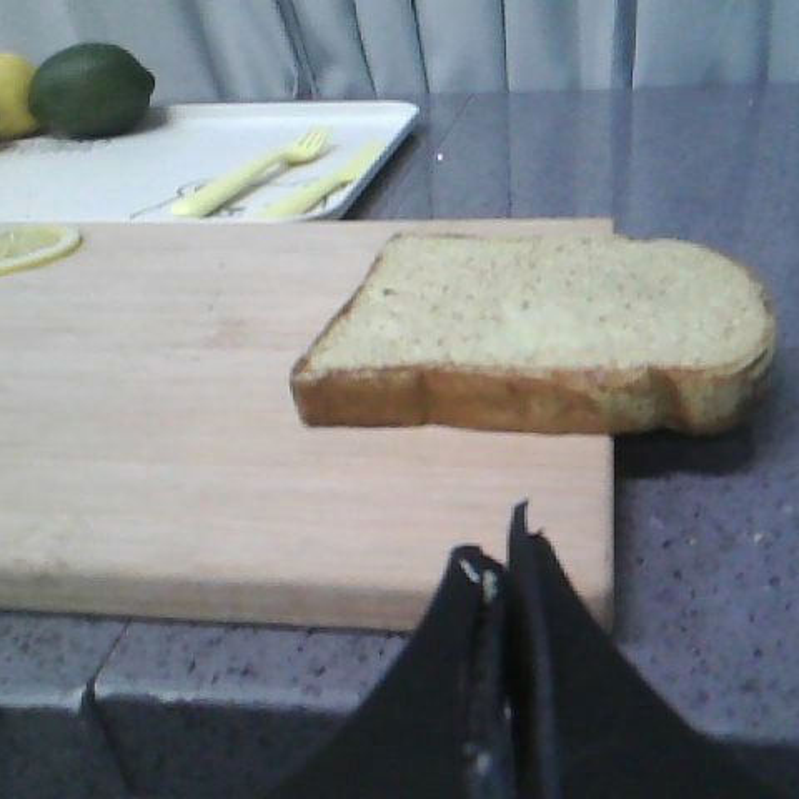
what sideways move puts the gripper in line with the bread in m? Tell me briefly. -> Roughly 0.017 metres to the right for the bread.
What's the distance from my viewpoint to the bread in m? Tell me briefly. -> Maybe 0.257 metres.
